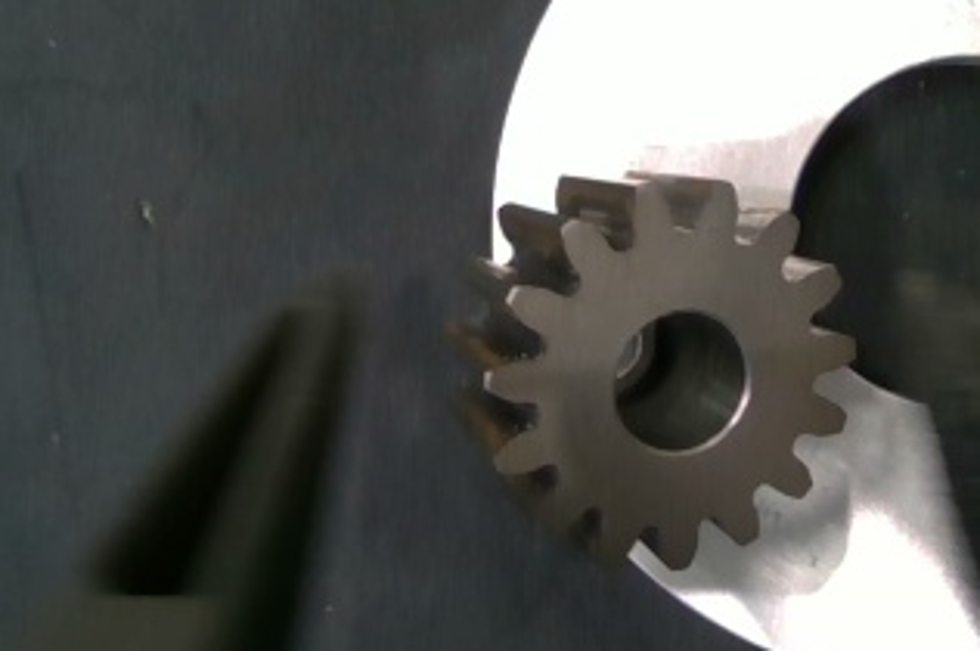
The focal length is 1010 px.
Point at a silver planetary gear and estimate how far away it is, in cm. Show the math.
Position in the image: (621, 274)
Endpoints: (630, 547), (678, 178)
Size in the image = sqrt((678 - 630)**2 + (547 - 178)**2) = 372 px
Actual size ~ 4.4 cm
Distance from the camera = focal length * actual size / size in the image = 1010 * 4.4 / 372 = 11.9 cm
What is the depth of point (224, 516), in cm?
8.7
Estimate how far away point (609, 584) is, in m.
0.162
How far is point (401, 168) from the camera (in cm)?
15.7
